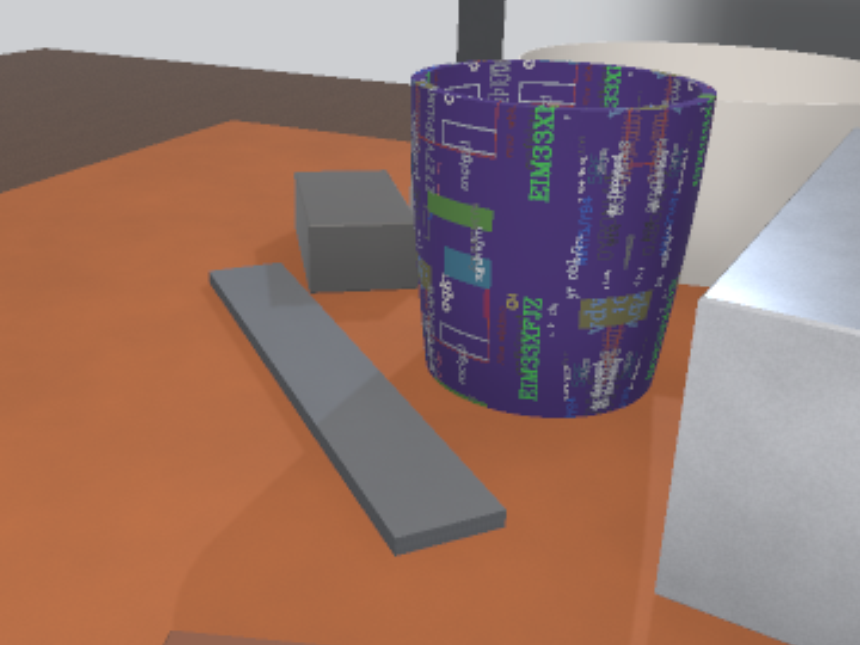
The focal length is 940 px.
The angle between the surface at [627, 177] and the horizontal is 87 degrees.
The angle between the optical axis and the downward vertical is 66 degrees.
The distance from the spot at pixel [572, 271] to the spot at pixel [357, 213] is 133 mm.
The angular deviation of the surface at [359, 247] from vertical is 0 degrees.
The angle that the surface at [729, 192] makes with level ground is 85 degrees.
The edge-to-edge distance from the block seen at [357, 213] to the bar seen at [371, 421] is 4 mm.
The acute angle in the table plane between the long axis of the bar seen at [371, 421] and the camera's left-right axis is 65 degrees.
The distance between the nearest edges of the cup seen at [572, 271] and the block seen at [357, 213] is 34 mm.
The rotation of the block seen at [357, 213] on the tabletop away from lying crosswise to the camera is 79 degrees.
